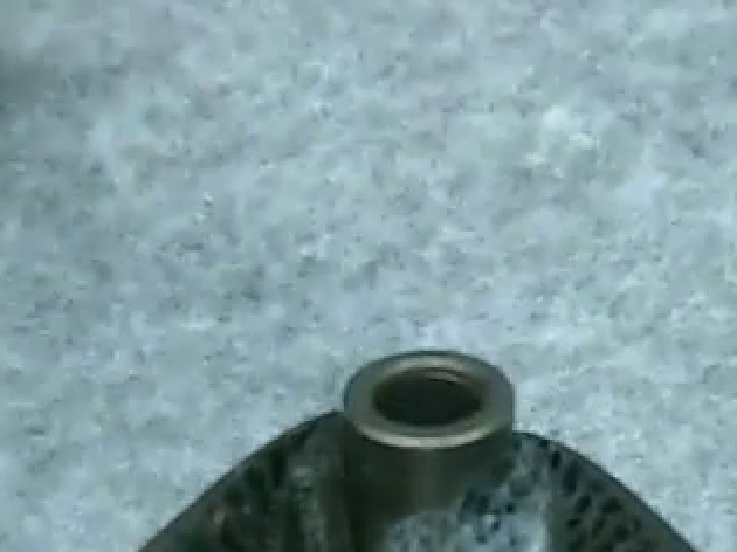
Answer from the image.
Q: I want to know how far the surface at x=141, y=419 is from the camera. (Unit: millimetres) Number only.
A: 160
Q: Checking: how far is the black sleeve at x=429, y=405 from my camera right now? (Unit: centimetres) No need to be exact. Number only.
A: 12
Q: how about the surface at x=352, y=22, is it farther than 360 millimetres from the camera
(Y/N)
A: N
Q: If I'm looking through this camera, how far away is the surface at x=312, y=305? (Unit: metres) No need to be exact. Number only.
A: 0.16
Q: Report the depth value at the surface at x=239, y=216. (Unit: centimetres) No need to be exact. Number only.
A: 16
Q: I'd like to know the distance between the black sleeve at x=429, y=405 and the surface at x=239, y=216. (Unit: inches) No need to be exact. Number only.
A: 2
